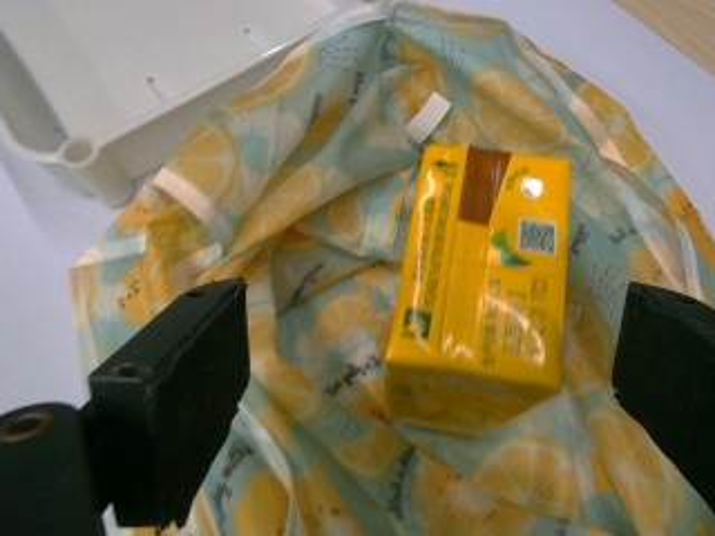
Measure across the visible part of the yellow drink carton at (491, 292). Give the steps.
Real size ≈ 3.9 cm
Endpoints: (402, 283), (564, 301)
Size in pixels = √((564 − 402)² + (301 − 283)²) = 163 px
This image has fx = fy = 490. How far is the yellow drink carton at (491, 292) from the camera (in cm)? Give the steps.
Depth = focal length × real size ÷ size in pixels = 490 × 3.9 ÷ 163 = 11.7 cm
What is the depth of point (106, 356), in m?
0.205
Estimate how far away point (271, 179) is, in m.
0.190
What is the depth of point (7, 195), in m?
0.247
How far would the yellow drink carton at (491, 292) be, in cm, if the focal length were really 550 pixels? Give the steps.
Depth = focal length × real size ÷ size in pixels = 550 × 3.9 ÷ 163 = 13.2 cm
